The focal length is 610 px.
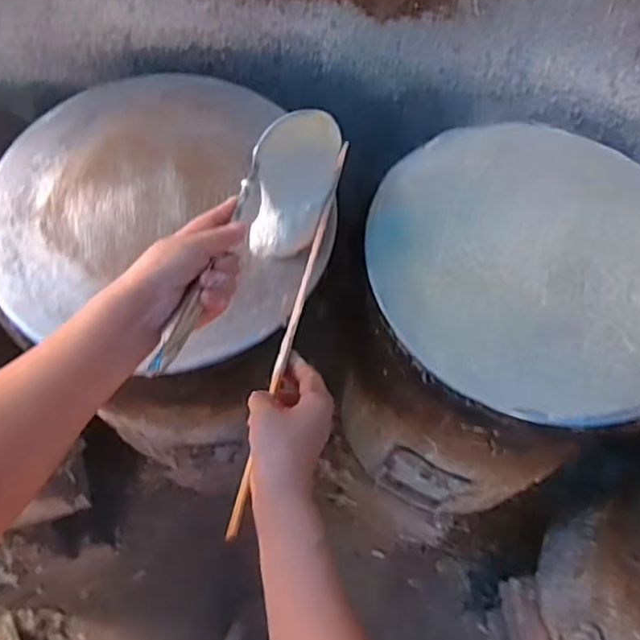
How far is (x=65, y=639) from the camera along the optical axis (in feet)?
4.292

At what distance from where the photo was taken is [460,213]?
0.684 metres

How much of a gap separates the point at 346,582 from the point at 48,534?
63.5 cm

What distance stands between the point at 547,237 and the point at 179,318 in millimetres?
422

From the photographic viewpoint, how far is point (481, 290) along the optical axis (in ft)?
2.113

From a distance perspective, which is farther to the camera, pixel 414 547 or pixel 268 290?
pixel 414 547

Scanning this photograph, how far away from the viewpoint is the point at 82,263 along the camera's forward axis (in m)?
0.622

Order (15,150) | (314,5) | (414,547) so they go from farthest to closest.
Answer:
(414,547) → (314,5) → (15,150)

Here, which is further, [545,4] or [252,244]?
[545,4]

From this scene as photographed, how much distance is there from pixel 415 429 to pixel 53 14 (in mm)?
690

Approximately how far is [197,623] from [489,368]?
3.389 feet

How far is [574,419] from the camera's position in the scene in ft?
1.966

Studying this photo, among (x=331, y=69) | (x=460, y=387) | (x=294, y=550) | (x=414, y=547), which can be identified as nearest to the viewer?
(x=294, y=550)

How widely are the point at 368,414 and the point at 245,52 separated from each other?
0.538 m

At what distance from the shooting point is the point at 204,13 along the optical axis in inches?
29.87

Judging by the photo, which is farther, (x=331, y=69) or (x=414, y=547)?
(x=414, y=547)

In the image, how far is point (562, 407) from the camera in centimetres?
59.9

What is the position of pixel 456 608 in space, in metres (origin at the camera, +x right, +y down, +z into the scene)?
(0.291, 0.616, 1.346)

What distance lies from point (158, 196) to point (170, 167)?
0.040 metres

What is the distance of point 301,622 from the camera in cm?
42.5

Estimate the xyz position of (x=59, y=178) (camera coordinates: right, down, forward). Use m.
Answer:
(-0.289, -0.157, 0.663)

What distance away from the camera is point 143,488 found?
1.389 m

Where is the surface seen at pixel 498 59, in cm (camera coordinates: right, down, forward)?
(23.4, -34.3, 80.2)
